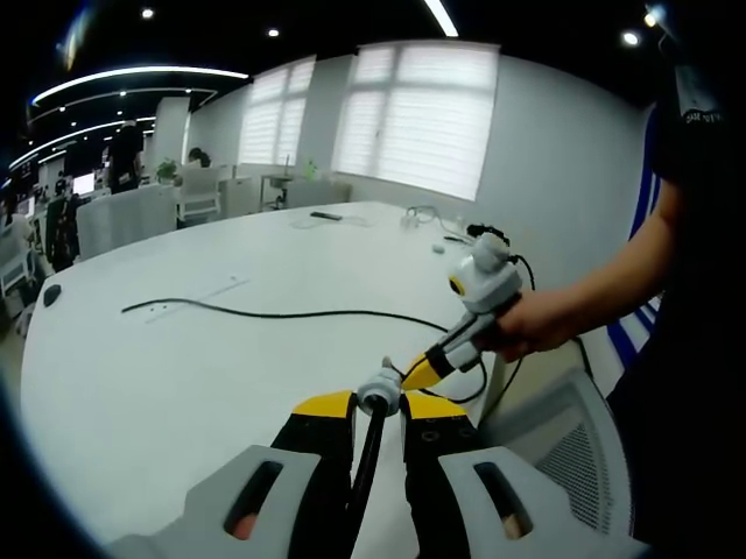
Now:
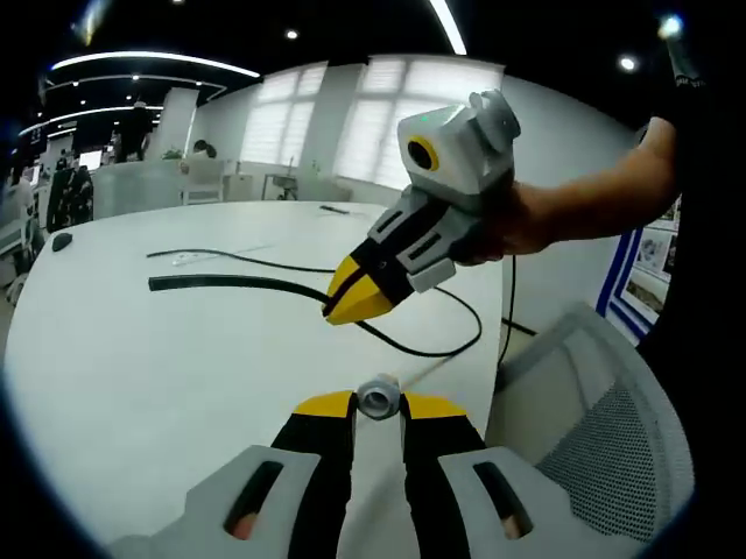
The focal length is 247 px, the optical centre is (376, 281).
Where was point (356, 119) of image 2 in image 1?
[350, 112]
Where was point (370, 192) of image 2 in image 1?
[369, 187]
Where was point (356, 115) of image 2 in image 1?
[349, 108]
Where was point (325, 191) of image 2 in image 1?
[324, 189]
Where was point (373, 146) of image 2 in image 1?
[369, 138]
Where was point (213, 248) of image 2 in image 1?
[185, 294]
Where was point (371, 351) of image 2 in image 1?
hidden
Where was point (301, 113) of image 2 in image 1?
[293, 110]
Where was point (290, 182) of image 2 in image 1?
[287, 182]
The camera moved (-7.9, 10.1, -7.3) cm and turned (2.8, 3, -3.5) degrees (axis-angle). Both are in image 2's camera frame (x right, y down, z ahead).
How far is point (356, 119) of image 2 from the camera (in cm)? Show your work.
Match in image 1: (350, 112)
Lens distortion: too large to triangulate
Estimated depth: about 263.5 cm
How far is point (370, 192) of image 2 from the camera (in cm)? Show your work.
Match in image 1: (369, 187)
Lens distortion: small
With the camera's turn undone = (369, 187) rotated by (-2.8, -3, 3.5) degrees = (362, 200)
Disparity in x = 362 - 370 = -8 px, too small to triangulate
Estimated depth: about 277.9 cm
